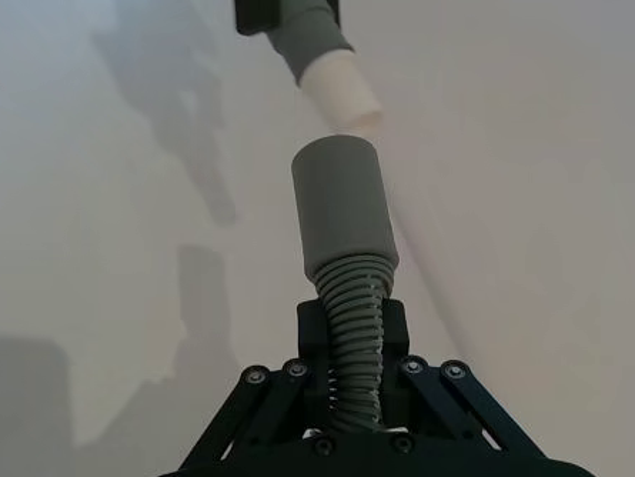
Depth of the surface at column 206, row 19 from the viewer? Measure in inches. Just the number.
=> 17.2
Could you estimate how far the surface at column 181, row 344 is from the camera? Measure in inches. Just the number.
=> 10.4
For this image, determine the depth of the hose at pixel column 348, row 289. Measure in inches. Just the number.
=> 6.3
